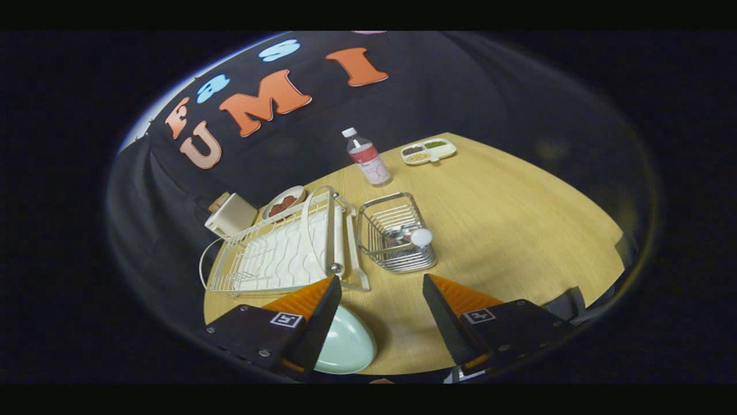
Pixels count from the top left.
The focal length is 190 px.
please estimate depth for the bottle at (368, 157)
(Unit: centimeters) 39.5 centimeters.
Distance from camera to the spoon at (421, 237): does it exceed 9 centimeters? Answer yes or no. Yes.
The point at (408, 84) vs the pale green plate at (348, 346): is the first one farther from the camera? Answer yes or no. Yes.
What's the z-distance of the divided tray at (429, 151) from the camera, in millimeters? 467 millimeters.
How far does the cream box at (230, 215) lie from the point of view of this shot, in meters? 0.547 meters.
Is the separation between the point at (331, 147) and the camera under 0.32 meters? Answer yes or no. No.
